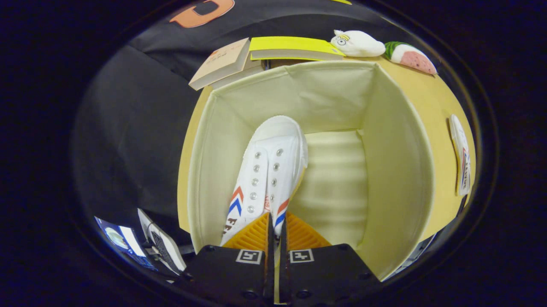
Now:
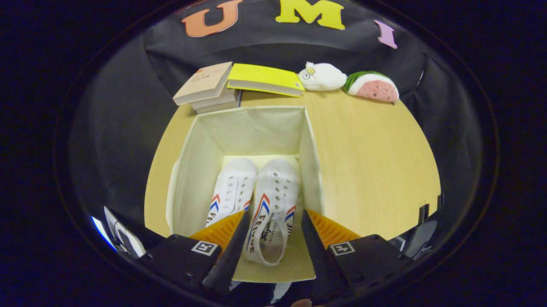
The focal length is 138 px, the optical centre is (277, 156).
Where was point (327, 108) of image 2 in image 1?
hidden
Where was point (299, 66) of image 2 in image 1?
[326, 35]
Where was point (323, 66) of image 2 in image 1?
[355, 33]
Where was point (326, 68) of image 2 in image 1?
[359, 34]
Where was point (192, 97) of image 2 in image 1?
[211, 77]
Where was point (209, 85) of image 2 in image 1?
[228, 61]
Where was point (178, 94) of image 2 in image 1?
[194, 77]
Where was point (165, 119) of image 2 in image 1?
[189, 109]
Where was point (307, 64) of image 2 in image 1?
[336, 32]
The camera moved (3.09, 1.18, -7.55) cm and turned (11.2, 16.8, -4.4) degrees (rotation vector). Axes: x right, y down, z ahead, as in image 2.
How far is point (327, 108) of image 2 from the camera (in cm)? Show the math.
Match in image 1: hidden, so can't triangulate
Estimated depth ~ 43.3 cm
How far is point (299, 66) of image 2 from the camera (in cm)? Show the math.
Match in image 1: (326, 35)
Lens distortion: too large to triangulate
Estimated depth ~ 55.4 cm
